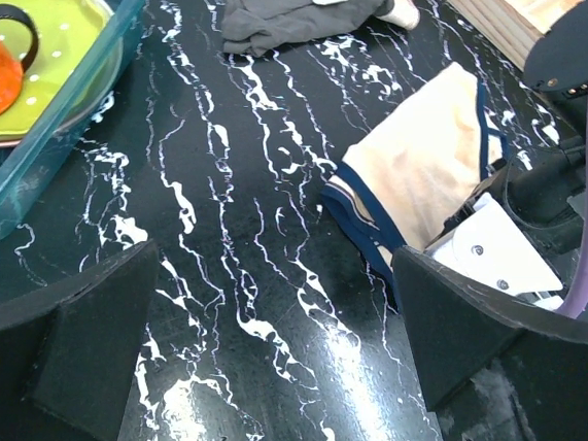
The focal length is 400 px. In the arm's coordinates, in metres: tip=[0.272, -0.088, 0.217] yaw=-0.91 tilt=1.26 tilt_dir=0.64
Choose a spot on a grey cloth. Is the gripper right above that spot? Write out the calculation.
Grey cloth: pixel (271, 11)
Where the gripper would land: (265, 320)
Gap right in the image ≈ -0.002 m
Gap up in the image ≈ 0.332 m
Image right, in the arm's axes = (cos(yaw), sin(yaw)) = (cos(-0.91), sin(-0.91)) = (0.614, -0.790)
Image up, in the arm's axes = (-sin(yaw), cos(yaw)) = (0.790, 0.614)
Move = gap right · image right + gap up · image up = -0.002 · (0.614, -0.790) + 0.332 · (0.790, 0.614) = (0.261, 0.205) m
Goal = tip + move = (0.272, -0.088) + (0.261, 0.205) = (0.533, 0.117) m
Distance to move = √(0.261² + 0.205²) = 0.332 m
Lined up (within 0.02 m)? 0.332 ≥ 0.02, so no
